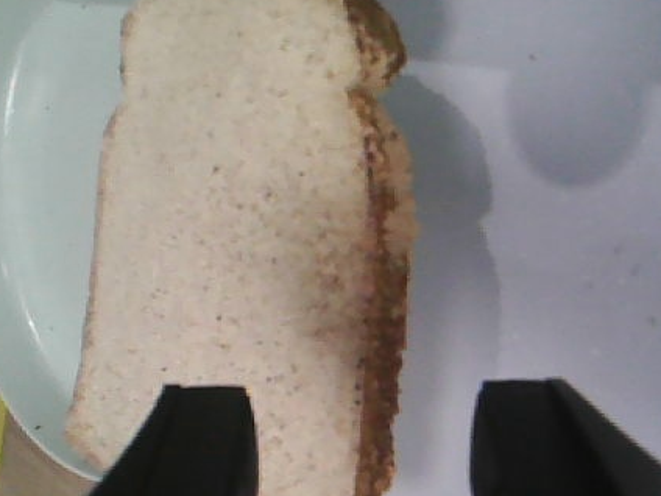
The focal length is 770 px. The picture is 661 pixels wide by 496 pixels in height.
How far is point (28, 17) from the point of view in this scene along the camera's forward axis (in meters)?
0.279

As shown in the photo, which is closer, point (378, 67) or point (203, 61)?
point (378, 67)

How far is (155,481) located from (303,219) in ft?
0.271

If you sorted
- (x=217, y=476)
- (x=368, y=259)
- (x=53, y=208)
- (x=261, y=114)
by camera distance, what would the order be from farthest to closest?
(x=53, y=208) > (x=261, y=114) > (x=368, y=259) > (x=217, y=476)

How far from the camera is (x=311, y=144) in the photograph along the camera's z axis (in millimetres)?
162

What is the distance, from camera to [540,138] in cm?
16.9

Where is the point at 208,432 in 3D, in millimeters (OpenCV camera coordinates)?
(-16, 24, 100)

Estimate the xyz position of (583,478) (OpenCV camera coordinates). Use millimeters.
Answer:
(29, 26, 88)

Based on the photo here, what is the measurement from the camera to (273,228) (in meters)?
0.172

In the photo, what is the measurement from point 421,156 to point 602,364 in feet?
0.210

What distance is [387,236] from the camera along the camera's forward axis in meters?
0.153

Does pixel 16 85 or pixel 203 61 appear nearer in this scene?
pixel 203 61

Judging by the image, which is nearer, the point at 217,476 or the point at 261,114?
the point at 217,476

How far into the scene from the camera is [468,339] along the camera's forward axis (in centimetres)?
18.3

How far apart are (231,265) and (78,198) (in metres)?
0.113

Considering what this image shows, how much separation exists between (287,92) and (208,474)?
9.6cm

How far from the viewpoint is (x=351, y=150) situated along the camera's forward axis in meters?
0.154

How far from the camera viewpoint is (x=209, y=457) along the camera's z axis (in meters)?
0.095

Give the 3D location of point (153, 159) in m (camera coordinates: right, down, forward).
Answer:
(-0.047, -0.024, 0.207)

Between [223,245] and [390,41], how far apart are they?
0.064 m

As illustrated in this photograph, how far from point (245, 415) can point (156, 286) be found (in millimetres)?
107

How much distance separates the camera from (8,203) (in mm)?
298

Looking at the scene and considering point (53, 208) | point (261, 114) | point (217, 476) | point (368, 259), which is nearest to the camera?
point (217, 476)
